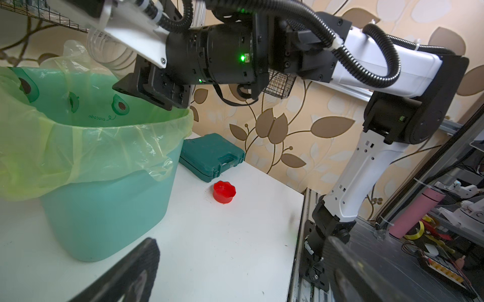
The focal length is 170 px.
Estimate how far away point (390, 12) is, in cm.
51.7
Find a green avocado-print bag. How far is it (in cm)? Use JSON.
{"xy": [78, 146], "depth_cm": 18.0}
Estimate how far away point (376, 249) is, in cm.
55.9
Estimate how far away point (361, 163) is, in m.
0.35
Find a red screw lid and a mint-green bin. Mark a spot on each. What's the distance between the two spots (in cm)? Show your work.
Red screw lid: pixel (224, 192), depth ≈ 54.5 cm
Mint-green bin: pixel (104, 209), depth ≈ 24.6 cm
Offset across the image ≈ 15.3 cm
Depth offset = 54.5 - 24.6 = 29.9 cm
Total distance = √(offset across the image² + depth offset²) = √(15.3² + 29.9²) = 33.6 cm
